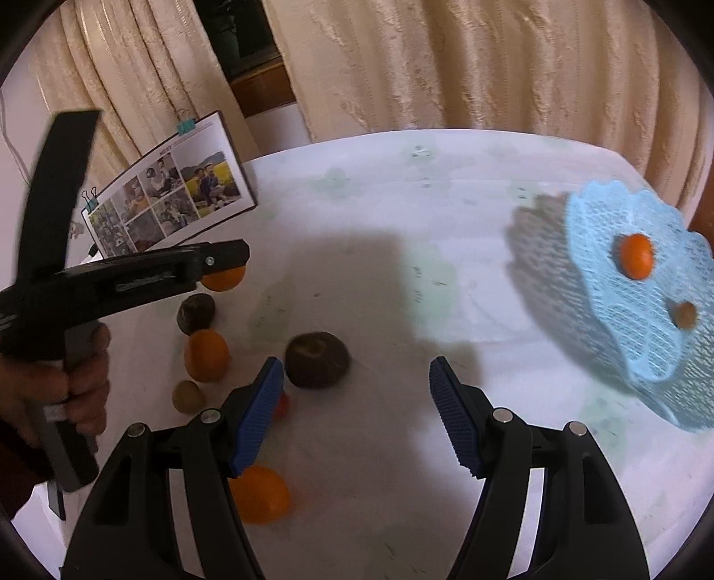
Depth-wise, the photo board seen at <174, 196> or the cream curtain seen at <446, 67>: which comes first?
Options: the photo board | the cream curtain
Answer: the photo board
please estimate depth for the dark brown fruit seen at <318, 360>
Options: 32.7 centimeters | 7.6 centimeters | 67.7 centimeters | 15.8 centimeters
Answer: 15.8 centimeters
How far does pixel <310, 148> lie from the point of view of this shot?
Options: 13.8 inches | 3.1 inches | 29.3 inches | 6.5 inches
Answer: 13.8 inches
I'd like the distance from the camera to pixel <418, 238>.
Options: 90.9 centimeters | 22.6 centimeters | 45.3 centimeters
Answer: 22.6 centimeters
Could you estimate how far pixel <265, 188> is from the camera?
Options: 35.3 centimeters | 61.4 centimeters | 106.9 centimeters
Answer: 35.3 centimeters
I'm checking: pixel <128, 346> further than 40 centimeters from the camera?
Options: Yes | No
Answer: No
